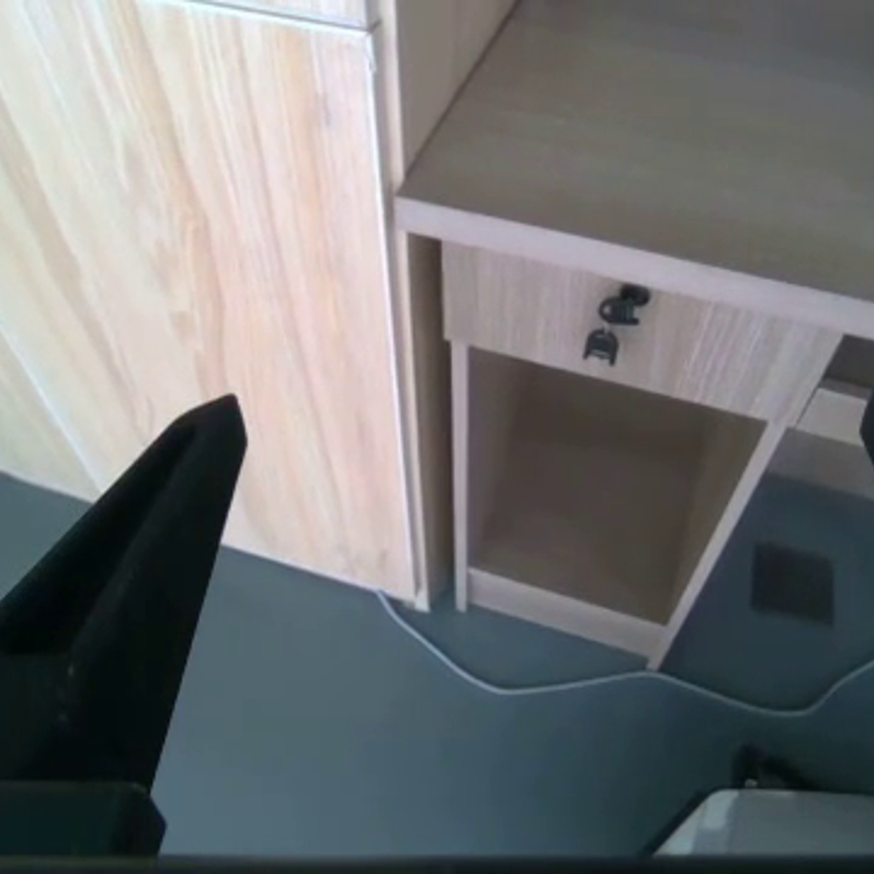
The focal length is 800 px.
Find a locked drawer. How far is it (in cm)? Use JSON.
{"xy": [731, 360], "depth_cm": 61.1}
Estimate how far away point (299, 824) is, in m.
0.992
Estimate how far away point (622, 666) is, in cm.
111.7
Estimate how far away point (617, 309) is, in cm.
58.0
